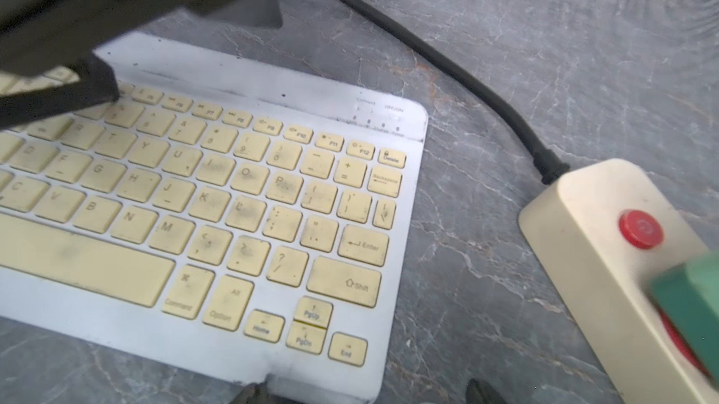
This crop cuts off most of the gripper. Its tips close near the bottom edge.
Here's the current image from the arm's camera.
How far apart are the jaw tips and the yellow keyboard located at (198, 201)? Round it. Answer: Approximately 4 inches.
